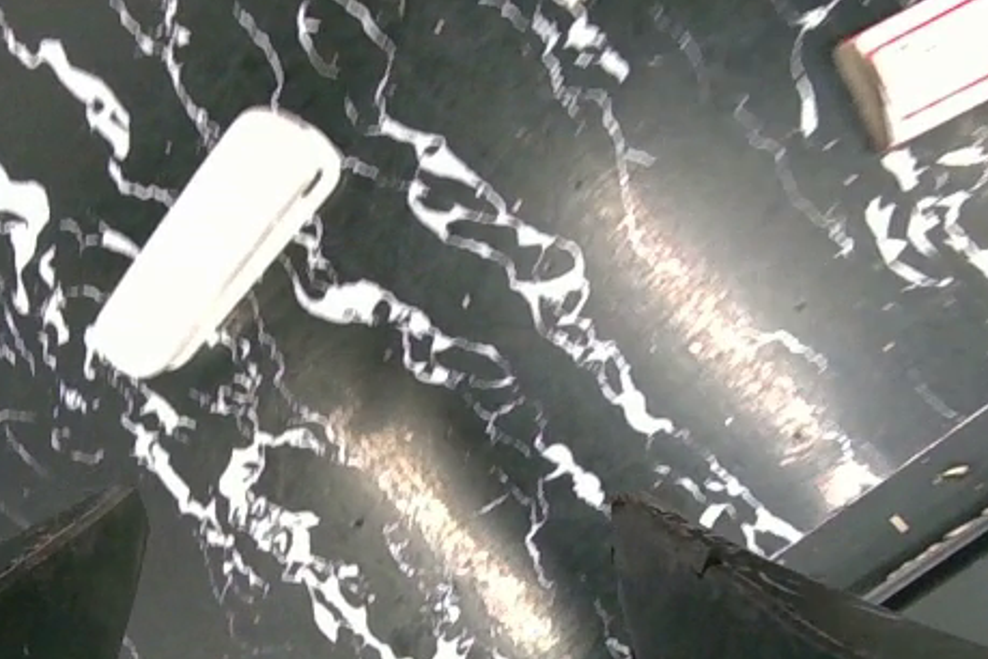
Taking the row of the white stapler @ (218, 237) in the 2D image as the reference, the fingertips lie below it.
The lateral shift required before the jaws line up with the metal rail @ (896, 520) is 19.4 centimeters to the right.
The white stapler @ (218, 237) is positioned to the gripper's left.
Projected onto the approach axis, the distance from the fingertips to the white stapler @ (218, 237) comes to 13.5 centimeters.
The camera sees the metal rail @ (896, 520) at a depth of 31.2 centimeters.
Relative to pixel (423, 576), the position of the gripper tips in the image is higher.
